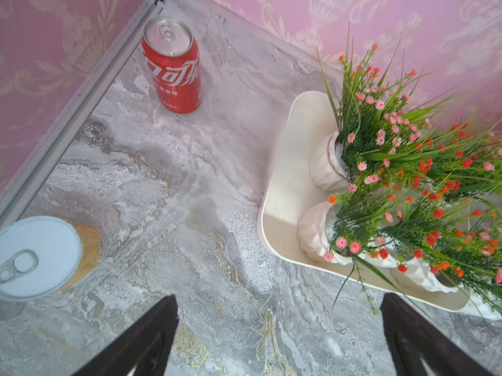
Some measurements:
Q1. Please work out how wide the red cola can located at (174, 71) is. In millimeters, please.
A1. About 62 millimeters

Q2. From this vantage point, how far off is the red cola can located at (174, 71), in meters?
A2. About 0.259 meters

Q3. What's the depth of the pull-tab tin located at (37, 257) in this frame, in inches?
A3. About 8.2 inches

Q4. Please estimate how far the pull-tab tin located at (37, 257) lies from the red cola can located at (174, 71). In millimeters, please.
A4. About 231 millimeters

